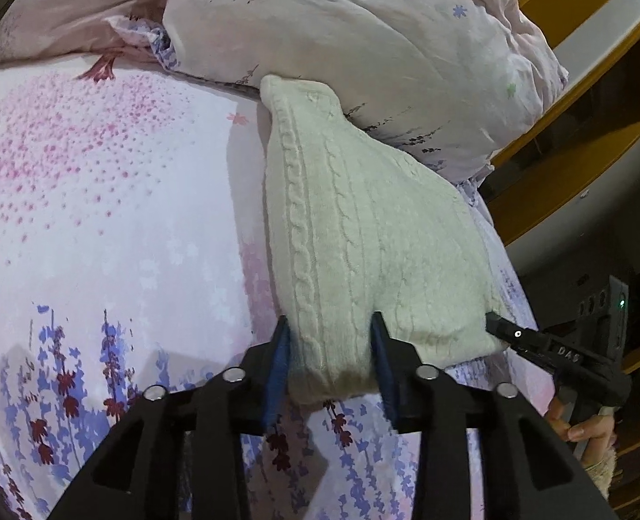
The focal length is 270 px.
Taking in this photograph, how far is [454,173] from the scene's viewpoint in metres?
0.408

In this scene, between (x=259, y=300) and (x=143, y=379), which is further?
(x=259, y=300)

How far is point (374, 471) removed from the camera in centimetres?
11.6

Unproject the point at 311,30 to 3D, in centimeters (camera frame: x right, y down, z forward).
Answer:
(-1.0, -19.3, 17.0)

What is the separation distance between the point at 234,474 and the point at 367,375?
0.072 meters

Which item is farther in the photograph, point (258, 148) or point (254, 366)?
point (258, 148)

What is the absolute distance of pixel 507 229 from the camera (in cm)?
141.1

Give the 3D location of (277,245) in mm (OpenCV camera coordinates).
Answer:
(-19, -7, 124)

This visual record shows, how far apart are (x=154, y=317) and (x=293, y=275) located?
2.54 inches

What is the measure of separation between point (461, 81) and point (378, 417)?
325 mm

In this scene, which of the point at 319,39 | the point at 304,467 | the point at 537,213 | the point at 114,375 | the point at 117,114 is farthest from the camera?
the point at 537,213

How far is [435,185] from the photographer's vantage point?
0.286m

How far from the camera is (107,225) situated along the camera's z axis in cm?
10.5

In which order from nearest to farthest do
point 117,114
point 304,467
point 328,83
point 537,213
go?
point 304,467 < point 117,114 < point 328,83 < point 537,213

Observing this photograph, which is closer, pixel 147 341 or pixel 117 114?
pixel 147 341

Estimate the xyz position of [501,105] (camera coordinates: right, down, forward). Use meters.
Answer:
(0.235, -0.202, 0.255)

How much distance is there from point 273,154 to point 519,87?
1.175ft

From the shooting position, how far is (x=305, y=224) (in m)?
0.117

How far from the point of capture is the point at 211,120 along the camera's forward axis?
0.187 meters

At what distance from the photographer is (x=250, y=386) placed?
74 millimetres

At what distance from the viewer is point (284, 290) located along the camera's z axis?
0.116 meters

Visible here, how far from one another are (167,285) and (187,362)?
36 mm

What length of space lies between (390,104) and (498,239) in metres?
0.435
